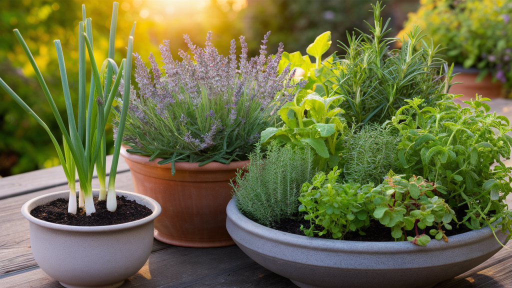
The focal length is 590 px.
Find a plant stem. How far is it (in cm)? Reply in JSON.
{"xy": [122, 122], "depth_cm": 74.2}
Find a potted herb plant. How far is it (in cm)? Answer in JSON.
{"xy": [199, 134], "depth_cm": 86.4}
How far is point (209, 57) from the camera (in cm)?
86.5
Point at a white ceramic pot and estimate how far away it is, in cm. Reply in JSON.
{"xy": [91, 245], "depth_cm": 70.3}
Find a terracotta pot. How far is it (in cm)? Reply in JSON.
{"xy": [186, 199], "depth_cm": 85.2}
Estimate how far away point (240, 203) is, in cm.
78.2
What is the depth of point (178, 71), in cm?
86.1
